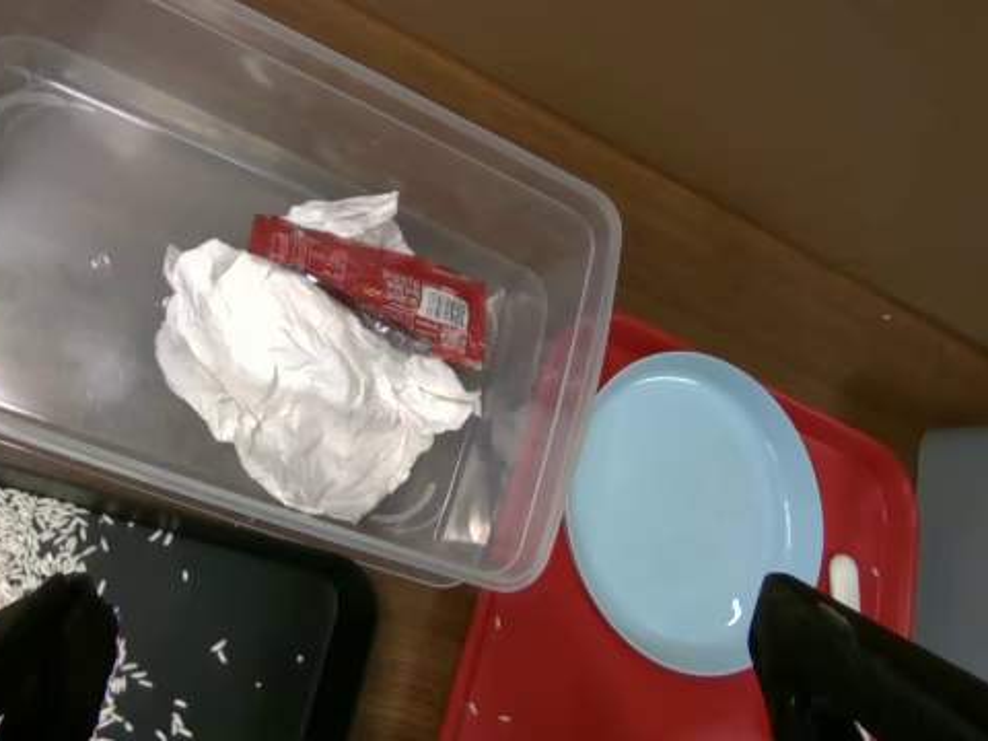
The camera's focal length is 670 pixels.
[INFO] the black tray at 274,595 lateral position vs fingertips (mm; use signs: + is left): 75
[INFO] the red tray at 558,682 side relative to gripper (left/right): right
[INFO] axial distance tip to the red tray at 558,682 (mm): 175
[INFO] the black tray at 274,595 along-axis offset from the gripper tips (mm): 166
